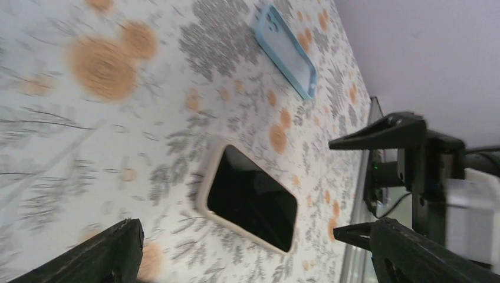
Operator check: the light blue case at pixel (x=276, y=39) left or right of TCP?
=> Right for the light blue case at pixel (x=276, y=39).
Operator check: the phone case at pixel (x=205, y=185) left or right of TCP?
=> Left for the phone case at pixel (x=205, y=185).
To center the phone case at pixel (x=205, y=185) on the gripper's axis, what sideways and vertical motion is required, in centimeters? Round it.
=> It's 4 cm to the left and 6 cm down.
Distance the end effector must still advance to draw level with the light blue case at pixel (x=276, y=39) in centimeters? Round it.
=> Close to 34 cm.
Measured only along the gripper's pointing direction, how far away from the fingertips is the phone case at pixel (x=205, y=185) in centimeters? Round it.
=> About 12 cm along the axis.
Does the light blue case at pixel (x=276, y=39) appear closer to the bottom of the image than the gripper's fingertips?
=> No.
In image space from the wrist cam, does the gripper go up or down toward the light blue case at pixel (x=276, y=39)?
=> Move up in the image.
